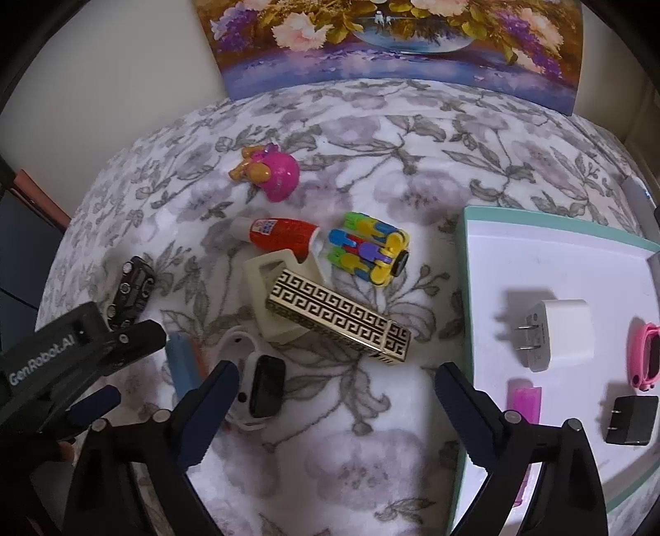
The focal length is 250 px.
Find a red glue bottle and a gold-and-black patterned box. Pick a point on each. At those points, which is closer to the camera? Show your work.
Red glue bottle: at (269, 233), depth ≈ 16.9 cm
Gold-and-black patterned box: at (296, 298), depth ≈ 12.6 cm
Compare the depths: 12.6 < 16.9
Answer: gold-and-black patterned box
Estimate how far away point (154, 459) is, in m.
0.044
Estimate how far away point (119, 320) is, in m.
0.166
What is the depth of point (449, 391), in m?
0.090
